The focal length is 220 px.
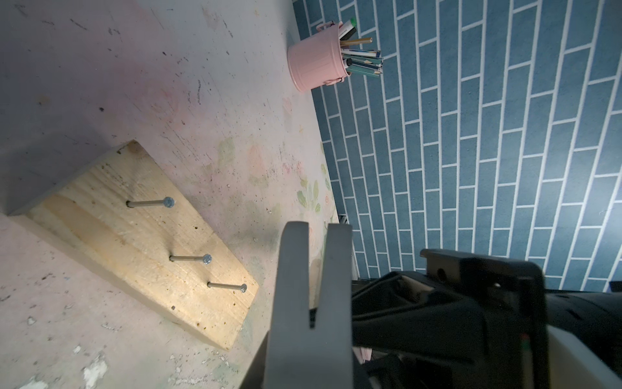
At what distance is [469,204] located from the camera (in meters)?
0.615

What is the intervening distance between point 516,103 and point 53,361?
2.623 ft

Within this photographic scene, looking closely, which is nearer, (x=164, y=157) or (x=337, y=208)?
(x=164, y=157)

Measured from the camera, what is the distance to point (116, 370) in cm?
18.2

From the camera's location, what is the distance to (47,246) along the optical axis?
0.152 metres

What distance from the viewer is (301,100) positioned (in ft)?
1.715

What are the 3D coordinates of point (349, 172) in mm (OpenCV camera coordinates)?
(149, -108, 718)

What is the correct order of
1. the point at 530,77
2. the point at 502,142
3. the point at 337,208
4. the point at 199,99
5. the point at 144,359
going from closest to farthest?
the point at 144,359
the point at 199,99
the point at 530,77
the point at 502,142
the point at 337,208

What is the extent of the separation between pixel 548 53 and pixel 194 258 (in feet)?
2.356

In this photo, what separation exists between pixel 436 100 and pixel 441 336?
0.606 metres

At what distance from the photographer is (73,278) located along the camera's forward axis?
163 millimetres

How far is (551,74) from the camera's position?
0.450m

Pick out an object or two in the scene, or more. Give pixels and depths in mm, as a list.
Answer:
- block (141, 242): 168 mm

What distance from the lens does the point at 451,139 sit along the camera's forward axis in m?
0.565

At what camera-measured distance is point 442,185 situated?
622 mm

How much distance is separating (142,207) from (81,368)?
0.396 ft

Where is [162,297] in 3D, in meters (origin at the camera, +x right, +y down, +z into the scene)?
(-0.117, 0.069, 0.180)

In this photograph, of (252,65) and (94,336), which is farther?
(252,65)
